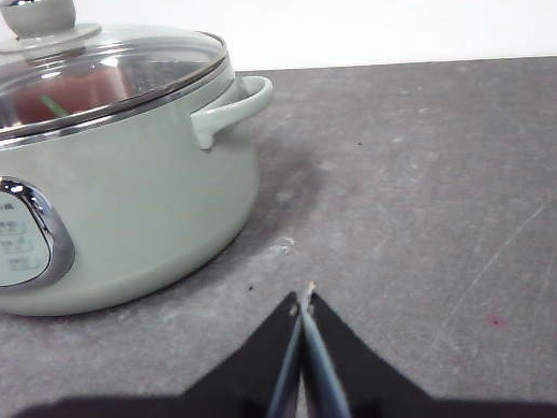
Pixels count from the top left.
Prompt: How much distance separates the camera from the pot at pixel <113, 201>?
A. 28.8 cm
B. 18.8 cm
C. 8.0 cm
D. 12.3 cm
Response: A

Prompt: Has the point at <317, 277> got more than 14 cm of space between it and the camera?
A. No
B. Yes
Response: B

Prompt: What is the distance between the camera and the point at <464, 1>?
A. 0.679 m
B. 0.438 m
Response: A

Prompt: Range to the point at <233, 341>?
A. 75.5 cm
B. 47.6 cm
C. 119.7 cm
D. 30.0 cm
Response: D

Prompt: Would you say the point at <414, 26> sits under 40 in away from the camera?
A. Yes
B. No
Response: A

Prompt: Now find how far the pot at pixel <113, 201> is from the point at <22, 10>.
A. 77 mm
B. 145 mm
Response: B

